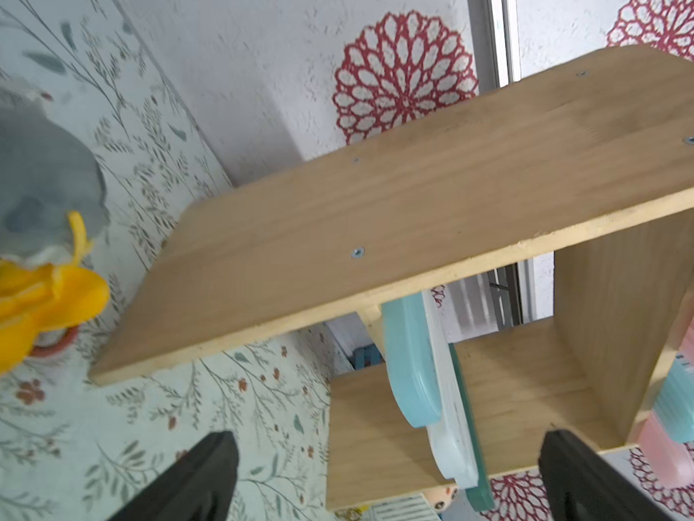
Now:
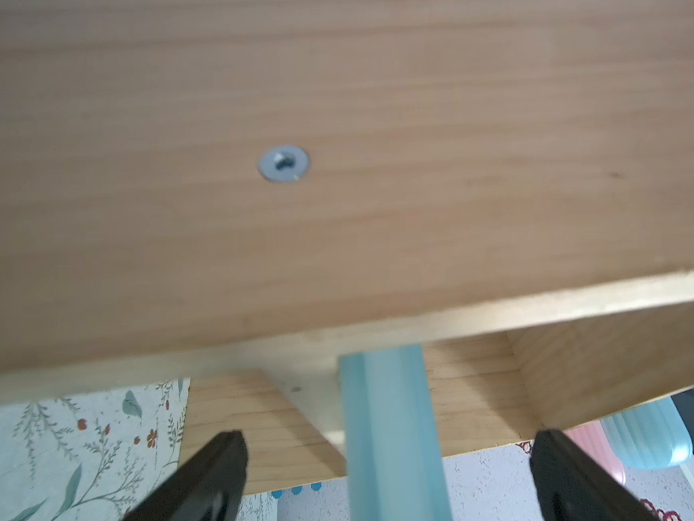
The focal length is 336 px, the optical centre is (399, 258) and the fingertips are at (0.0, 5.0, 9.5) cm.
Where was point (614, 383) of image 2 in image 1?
[636, 370]
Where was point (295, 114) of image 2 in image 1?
[360, 240]
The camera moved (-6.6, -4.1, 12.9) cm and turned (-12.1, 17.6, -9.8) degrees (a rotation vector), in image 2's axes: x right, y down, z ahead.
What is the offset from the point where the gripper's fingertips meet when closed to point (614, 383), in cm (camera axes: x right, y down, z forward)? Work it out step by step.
In image 1: (636, 370)
Lens distortion: small
Without the rotation = (636, 370) rotated by (12.1, -17.6, 9.8) degrees = (486, 309)
Shift in x = 486 - 614 = -128 px
Pixels from centre = 486 - 399 = 87 px
Depth = (focal length * move right - pixels from centre * move ahead) / shift = (336 * (-6.6) - 87 * 12.9) / (-128) = (-2217.6 - 1122.3) / (-128) = -3339.9 / (-128) = 26.1 cm
Right of the camera: about 16.9 cm
Down from the camera: about 9.2 cm
Offset = (right, down, depth) - fingertips = (16.9, 9.2, 26.1) - (0.0, 5.0, 9.5) = (16.9, 4.2, 16.6) cm
Between the fingers? no
